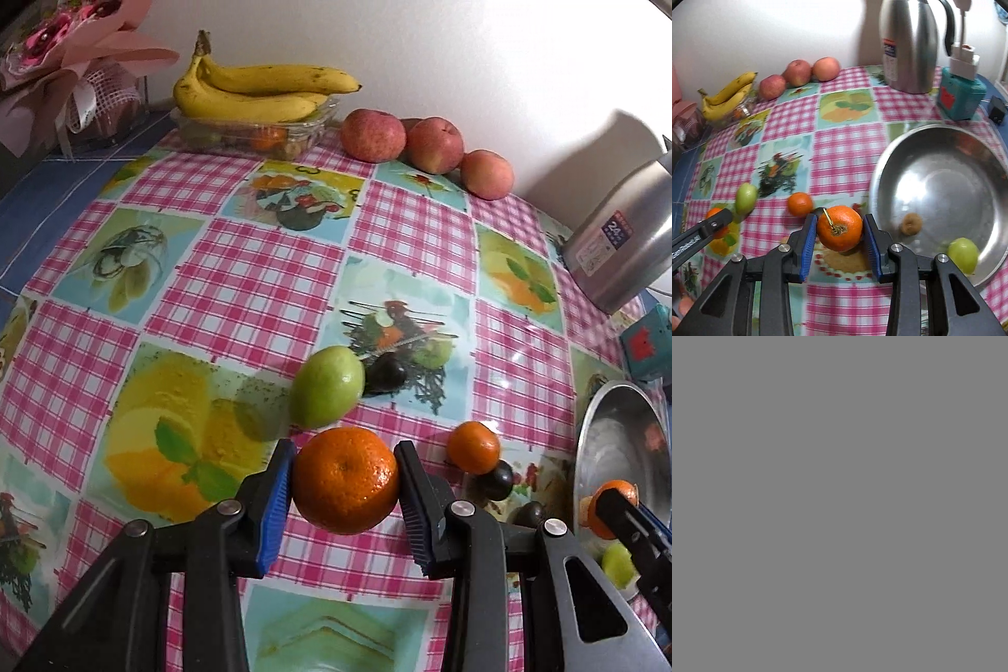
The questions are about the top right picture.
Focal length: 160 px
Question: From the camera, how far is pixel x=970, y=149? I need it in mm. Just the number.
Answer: 189

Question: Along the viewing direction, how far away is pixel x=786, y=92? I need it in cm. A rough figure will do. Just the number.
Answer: 40

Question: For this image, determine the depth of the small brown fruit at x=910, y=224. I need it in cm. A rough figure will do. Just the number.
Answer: 16

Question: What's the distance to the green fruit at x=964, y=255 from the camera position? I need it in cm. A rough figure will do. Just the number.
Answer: 11

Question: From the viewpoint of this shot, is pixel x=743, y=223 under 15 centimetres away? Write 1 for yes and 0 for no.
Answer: 0

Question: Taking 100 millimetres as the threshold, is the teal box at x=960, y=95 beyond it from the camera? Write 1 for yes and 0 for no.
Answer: 1

